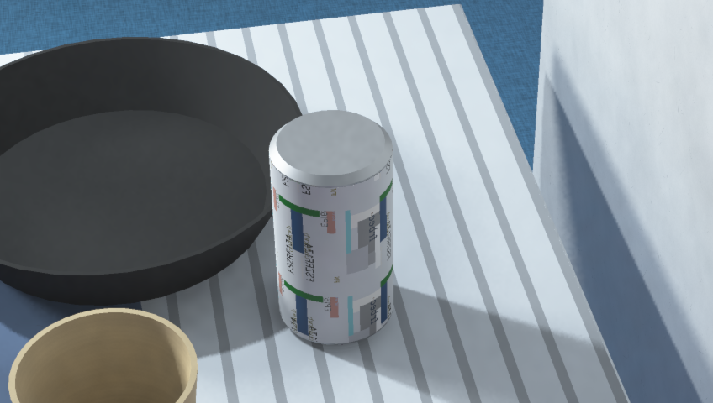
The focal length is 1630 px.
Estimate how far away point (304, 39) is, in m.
1.16
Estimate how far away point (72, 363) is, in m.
0.79
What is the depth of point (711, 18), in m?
0.87
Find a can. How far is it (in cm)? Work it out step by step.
Pixel: (333, 226)
Endpoints: (330, 110), (334, 344)
Apparent size = sqrt((334 - 330)**2 + (344 - 110)**2) = 234 px
Physical size ~ 13.3 cm
Distance = focal length * physical size / apparent size = 1630 * 13.3 / 234 = 92.6 cm
